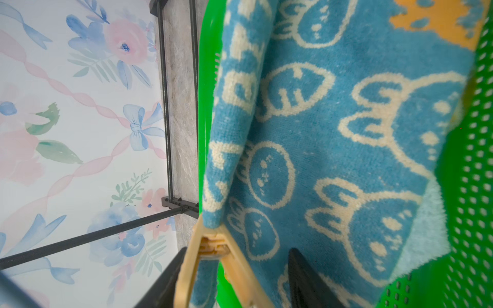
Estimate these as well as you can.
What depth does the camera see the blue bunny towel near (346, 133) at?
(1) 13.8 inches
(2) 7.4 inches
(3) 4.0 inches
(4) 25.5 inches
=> (3)
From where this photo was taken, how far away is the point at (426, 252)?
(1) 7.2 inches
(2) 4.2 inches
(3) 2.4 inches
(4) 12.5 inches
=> (2)
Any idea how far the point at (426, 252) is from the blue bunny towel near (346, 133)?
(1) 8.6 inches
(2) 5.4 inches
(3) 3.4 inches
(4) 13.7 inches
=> (3)
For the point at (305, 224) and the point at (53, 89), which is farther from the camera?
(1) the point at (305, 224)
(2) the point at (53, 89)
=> (2)
